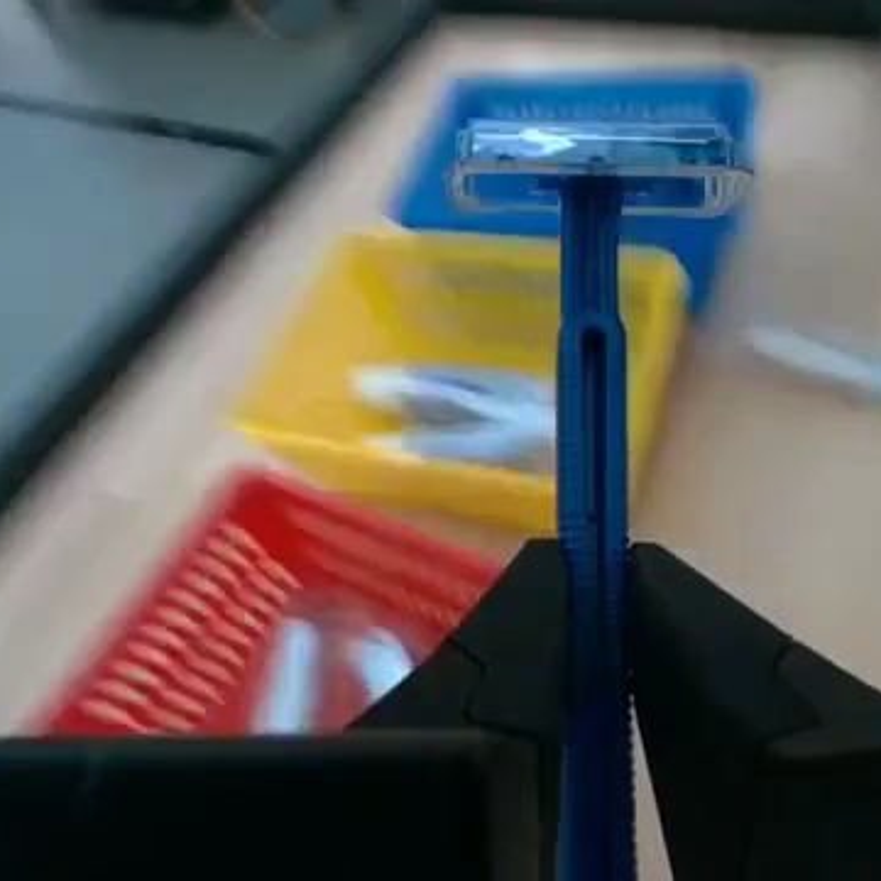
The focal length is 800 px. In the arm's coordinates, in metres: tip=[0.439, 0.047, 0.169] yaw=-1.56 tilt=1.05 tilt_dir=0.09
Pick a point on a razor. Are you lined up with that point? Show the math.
Razor: at (591, 368)
Going straight down, the gripper lands at: (598, 585)
Gap right in the image ≈ 0.002 m
Gap up in the image ≈ 0.019 m
Image right, in the arm's axes = (cos(yaw), sin(yaw)) = (cos(-1.56), sin(-1.56)) = (0.011, -1.000)
Image up, in the arm's axes = (-sin(yaw), cos(yaw)) = (1.000, 0.011)
Move = gap right × image right + gap up × image up = 0.002 × (0.011, -1.000) + 0.019 × (1.000, 0.011) = (0.019, -0.002) m
New position = tip + move = (0.439, 0.047) + (0.019, -0.002) = (0.458, 0.045) m
Length of the move = √(0.019² + (-0.002)²) = 0.019 m
Lined up (within 0.02 m)? 0.019 < 0.02, so yes
